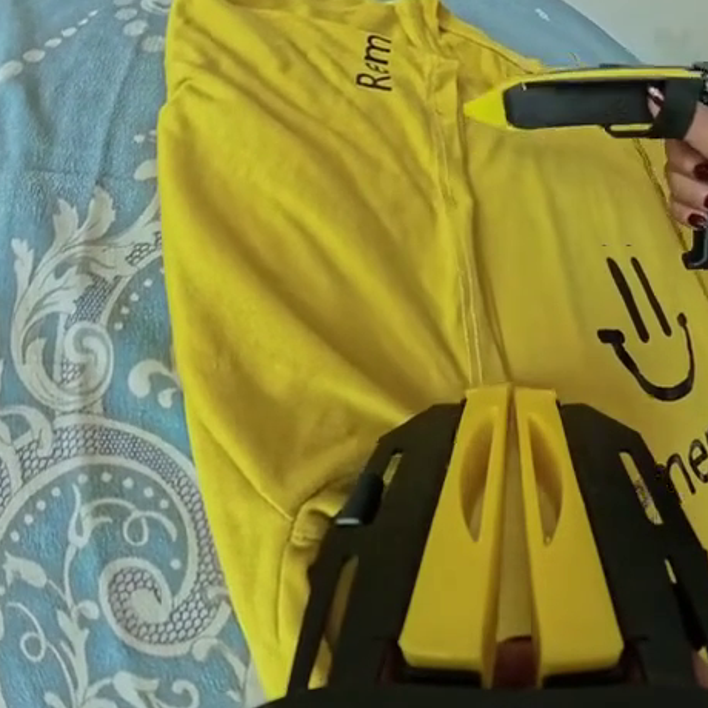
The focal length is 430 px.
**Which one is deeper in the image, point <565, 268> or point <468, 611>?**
point <565, 268>

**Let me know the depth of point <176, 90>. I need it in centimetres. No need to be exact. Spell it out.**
twenty-four centimetres

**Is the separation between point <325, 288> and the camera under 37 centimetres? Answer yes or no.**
yes

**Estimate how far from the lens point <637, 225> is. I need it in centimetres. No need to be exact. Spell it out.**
thirty-seven centimetres

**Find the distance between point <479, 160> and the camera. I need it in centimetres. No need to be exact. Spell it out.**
thirty-one centimetres

